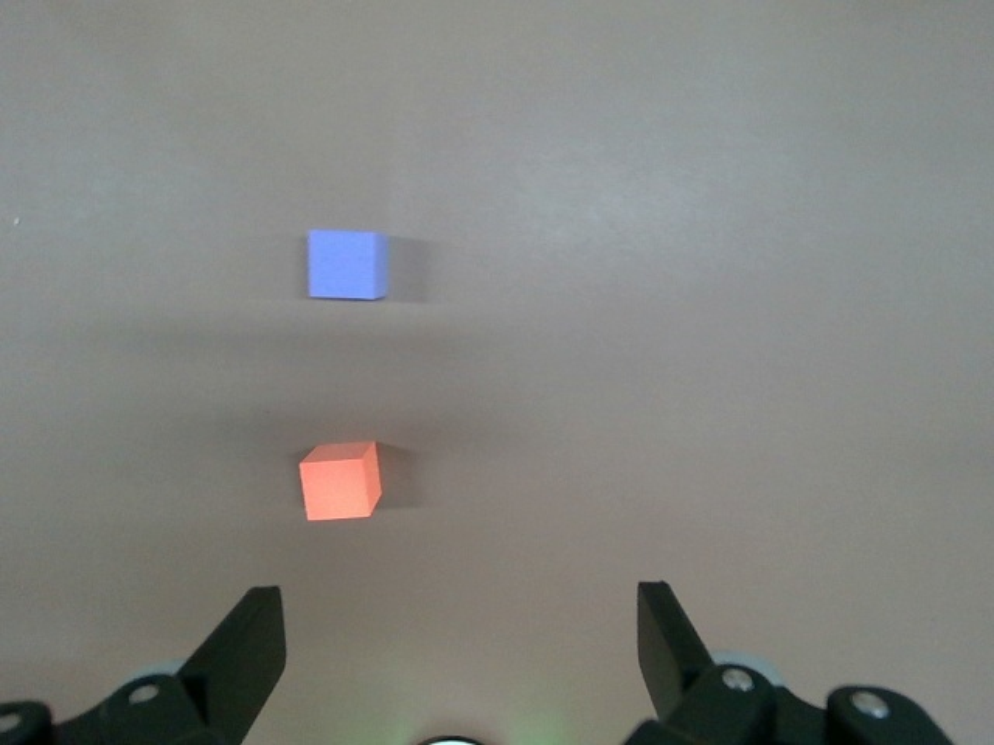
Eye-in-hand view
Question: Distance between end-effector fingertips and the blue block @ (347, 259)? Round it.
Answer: Looks like 17 inches.

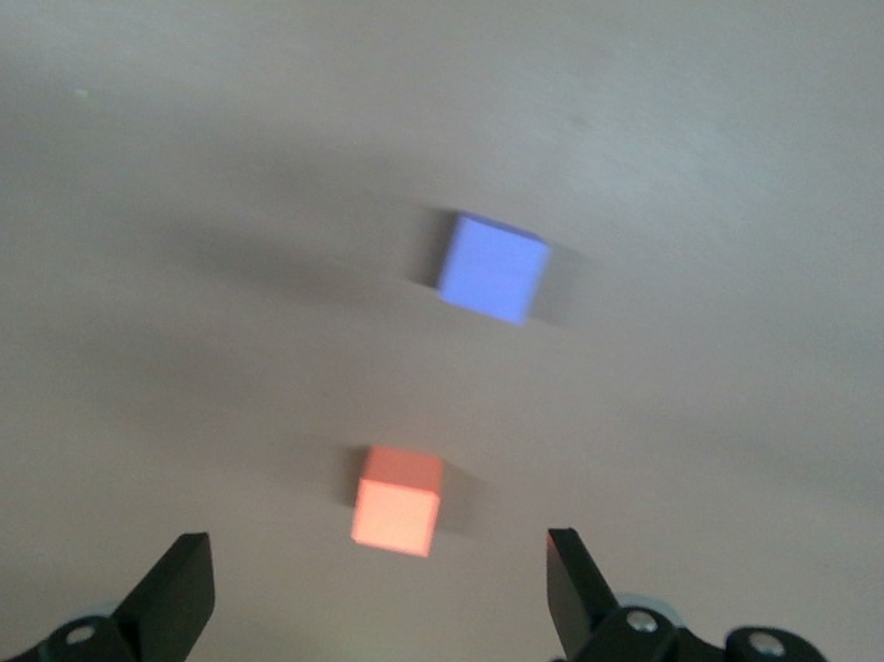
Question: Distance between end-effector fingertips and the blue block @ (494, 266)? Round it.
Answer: Looks like 10 inches.

